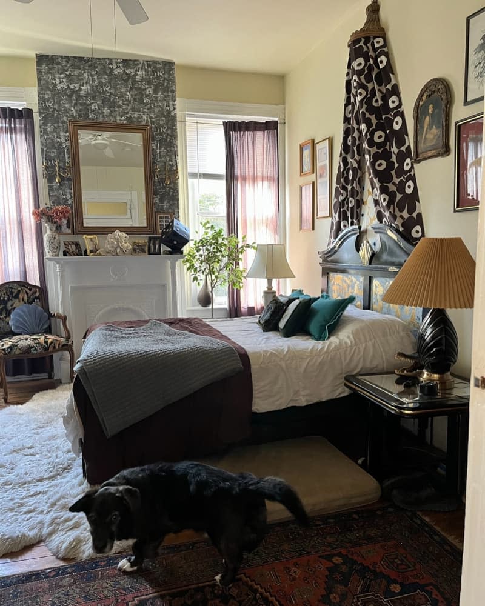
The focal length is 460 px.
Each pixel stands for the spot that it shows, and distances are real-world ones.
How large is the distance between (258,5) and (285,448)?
10.9 ft

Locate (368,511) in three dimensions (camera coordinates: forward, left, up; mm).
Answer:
(2221, -615, -1014)

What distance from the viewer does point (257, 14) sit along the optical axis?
3.71m

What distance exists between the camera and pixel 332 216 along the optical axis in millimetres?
4027

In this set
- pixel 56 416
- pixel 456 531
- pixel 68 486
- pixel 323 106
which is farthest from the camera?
pixel 323 106

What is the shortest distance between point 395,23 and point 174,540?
3.49 metres

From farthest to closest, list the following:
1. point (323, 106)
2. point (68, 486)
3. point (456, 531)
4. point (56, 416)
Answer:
1. point (323, 106)
2. point (56, 416)
3. point (68, 486)
4. point (456, 531)

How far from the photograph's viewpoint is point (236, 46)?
4305 millimetres

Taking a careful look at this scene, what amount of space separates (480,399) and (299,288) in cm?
451

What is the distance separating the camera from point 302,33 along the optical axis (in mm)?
4066

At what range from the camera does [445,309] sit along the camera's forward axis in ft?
7.91

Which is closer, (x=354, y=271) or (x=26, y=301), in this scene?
(x=354, y=271)

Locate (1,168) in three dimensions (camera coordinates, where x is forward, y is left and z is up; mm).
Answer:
(4453, 2352, 1311)

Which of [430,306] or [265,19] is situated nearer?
[430,306]

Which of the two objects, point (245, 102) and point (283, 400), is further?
point (245, 102)

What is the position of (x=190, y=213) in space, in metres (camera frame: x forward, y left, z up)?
(5.12, 0.59, 1.01)

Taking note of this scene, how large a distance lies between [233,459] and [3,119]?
12.9 ft

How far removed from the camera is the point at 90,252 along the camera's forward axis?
14.8ft

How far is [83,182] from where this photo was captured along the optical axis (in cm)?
453

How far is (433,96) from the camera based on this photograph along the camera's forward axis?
2.79 metres

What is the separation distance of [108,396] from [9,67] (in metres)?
3.81

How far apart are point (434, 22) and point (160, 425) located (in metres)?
2.89

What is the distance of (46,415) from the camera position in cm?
359
